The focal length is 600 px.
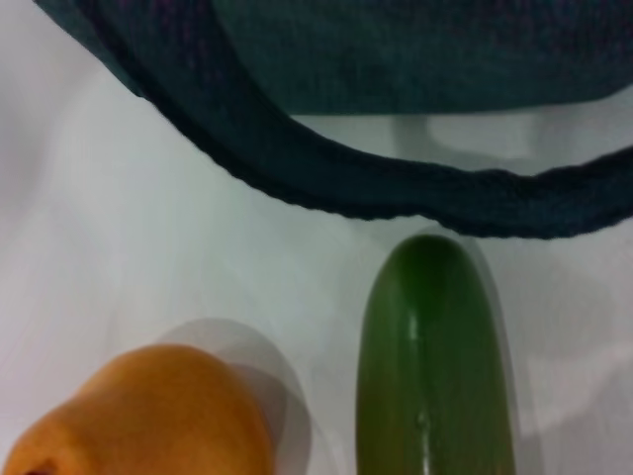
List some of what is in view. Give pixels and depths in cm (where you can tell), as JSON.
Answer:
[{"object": "cucumber", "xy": [430, 366]}, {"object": "bag handle", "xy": [347, 189]}, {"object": "pear", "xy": [138, 415], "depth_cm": 16.8}]

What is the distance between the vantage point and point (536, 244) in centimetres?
22.0

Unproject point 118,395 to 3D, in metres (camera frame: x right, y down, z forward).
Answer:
(-0.059, 0.045, 0.172)

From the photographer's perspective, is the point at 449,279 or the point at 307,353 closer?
the point at 449,279

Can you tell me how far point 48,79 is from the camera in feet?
0.866

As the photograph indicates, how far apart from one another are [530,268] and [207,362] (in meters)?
0.120

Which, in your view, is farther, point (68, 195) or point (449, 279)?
point (68, 195)

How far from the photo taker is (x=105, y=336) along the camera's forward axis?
0.246m

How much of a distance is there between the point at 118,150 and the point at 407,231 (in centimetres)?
12.7

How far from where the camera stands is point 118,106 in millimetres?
258

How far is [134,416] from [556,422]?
0.459ft

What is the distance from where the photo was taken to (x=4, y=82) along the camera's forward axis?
0.267 metres

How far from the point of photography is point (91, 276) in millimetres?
250

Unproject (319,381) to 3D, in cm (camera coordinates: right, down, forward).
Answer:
(-0.1, 5.5, 23.0)

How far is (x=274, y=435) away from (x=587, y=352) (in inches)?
4.64

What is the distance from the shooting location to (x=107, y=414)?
164mm

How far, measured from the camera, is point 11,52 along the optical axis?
0.268 meters

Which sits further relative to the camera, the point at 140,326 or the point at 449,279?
the point at 140,326
